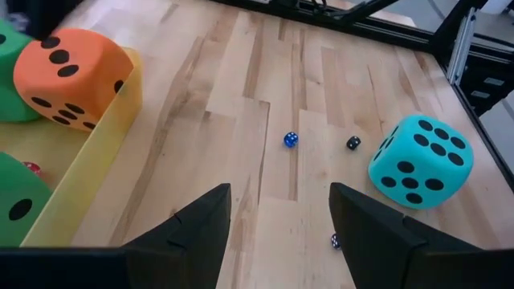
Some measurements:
**Quick check: fingertips to the orange die located at (72, 76), along the approach axis, how far?**
143 millimetres.

**how far is the orange die located at (72, 76) off the gripper line vertically in the hand cam**
36 millimetres up.

**Left of the end effector or right of it, where's the orange die located at (72, 76)?**
Left.

